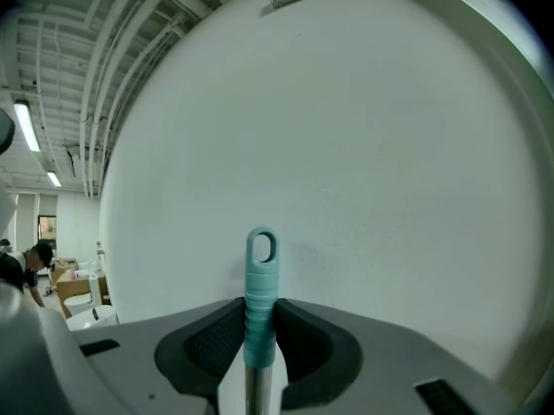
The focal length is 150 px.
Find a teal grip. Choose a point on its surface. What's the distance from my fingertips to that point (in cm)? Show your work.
Where the fingertips would meet: at (248, 293), depth: about 10.7 cm
Teal grip: at (261, 275), depth: about 9.8 cm
Ahead = object depth - fingertip depth = 9.8 - 10.7 = -0.9 cm
Right of the fingertips: about 1.0 cm
Down from the fingertips: about -1.8 cm
Straight-line distance = sqrt(ahead^2 + right^2 + down^2) = sqrt((-0.9)^2 + 1.0^2 + (-1.8)^2) = 2.2 cm
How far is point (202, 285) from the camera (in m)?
0.166
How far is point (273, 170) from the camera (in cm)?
12.0
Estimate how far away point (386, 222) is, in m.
0.077
